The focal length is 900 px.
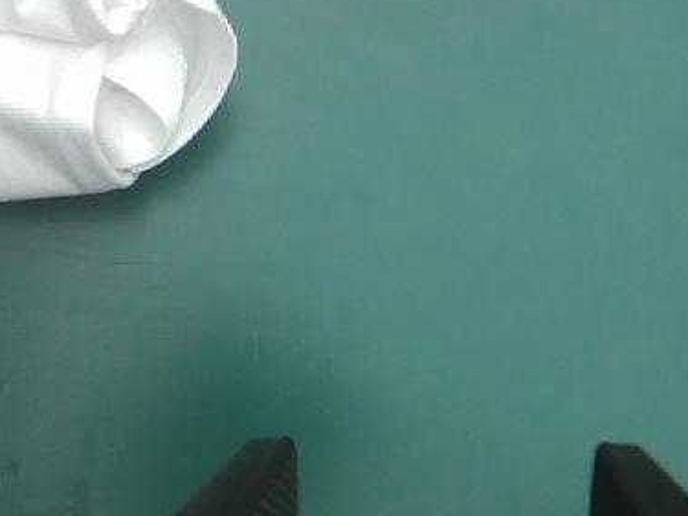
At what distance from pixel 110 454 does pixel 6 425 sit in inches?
1.20

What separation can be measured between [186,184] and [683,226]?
0.572 ft

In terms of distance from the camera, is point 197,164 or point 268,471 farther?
point 197,164

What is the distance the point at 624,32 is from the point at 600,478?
24.9cm

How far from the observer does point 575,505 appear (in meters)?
0.303

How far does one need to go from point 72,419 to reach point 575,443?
162 mm

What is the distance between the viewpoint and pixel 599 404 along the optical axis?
307 mm

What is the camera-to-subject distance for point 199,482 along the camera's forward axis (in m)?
0.286

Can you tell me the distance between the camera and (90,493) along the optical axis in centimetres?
28.1

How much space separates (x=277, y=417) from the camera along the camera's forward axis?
29.1 cm

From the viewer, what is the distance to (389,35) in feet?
1.016

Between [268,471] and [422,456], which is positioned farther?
[422,456]

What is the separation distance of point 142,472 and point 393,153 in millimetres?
129

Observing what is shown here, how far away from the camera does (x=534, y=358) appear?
306 millimetres

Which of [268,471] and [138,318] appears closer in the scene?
[268,471]

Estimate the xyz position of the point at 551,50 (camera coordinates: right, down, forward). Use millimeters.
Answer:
(74, -74, 318)

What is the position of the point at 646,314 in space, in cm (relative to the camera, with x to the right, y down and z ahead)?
(10.7, 2.0, 31.3)

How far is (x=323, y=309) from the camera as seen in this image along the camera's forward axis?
0.297 metres

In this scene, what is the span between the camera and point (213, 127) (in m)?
0.298

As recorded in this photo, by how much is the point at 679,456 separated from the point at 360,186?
0.481 ft

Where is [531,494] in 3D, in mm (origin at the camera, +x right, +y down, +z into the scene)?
(63, 80, 301)
